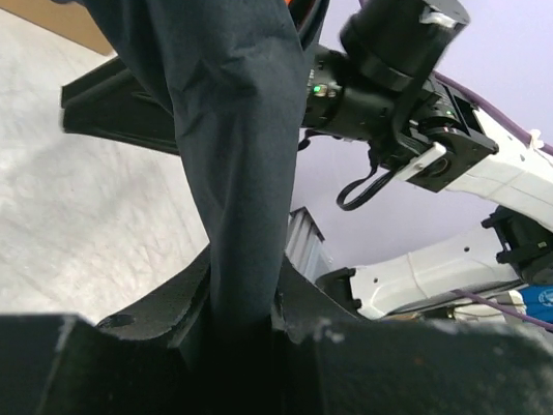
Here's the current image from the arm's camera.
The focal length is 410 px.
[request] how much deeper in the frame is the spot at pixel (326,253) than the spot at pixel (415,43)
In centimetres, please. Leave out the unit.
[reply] 69.1
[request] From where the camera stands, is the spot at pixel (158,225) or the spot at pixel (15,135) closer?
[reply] spot at pixel (15,135)
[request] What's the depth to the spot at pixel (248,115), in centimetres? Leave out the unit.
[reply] 7.9
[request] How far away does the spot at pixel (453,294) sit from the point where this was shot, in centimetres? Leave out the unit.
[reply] 51.3
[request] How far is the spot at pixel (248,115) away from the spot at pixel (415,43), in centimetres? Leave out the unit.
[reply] 18.9
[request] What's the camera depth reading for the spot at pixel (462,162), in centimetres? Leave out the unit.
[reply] 29.8
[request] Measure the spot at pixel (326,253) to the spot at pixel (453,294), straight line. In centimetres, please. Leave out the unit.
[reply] 42.2
